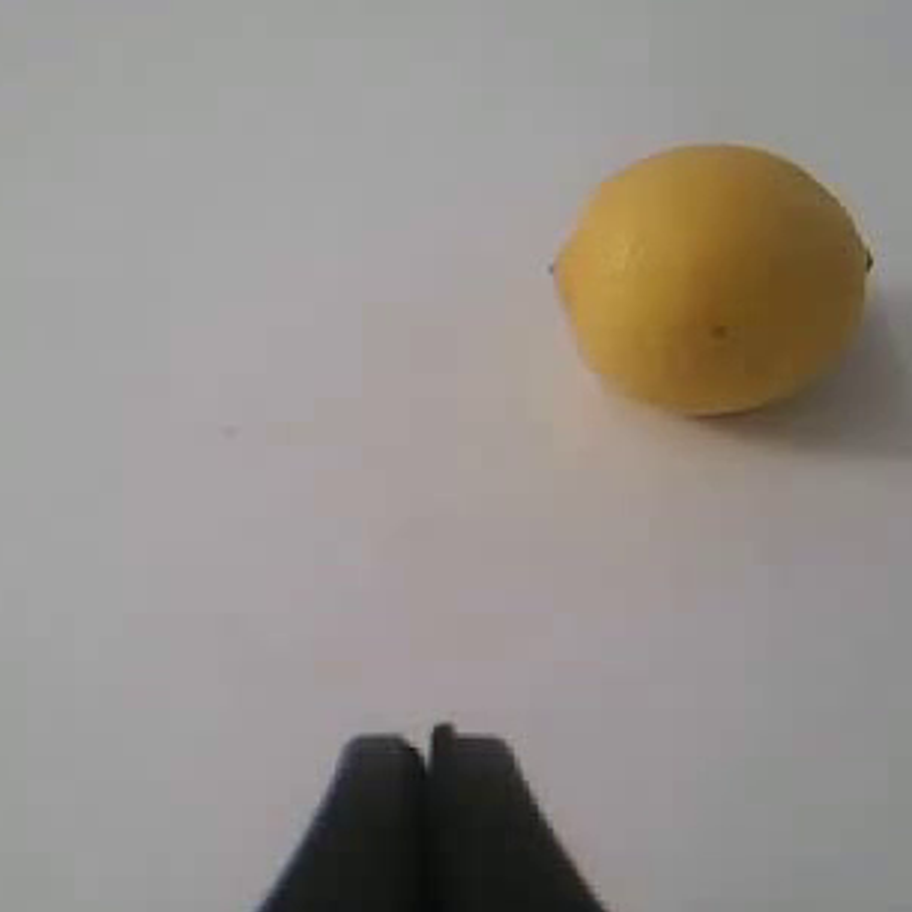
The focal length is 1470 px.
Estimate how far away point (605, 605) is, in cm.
28.4
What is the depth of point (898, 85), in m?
0.41
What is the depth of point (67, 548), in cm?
30.0
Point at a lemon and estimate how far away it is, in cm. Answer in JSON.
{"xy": [713, 276], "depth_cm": 28.1}
